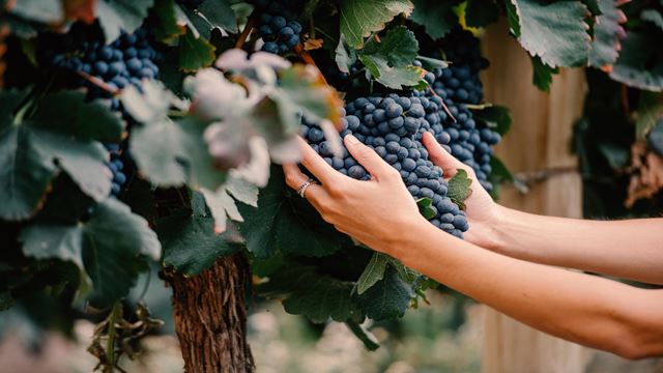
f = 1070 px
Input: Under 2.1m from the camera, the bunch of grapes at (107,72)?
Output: Yes.
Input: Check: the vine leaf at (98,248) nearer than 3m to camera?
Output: Yes.
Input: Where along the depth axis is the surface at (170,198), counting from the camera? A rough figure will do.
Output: The distance between the lens and the surface at (170,198) is 1.4m.
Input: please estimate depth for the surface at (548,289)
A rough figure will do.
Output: The camera sees the surface at (548,289) at a depth of 1.3m.
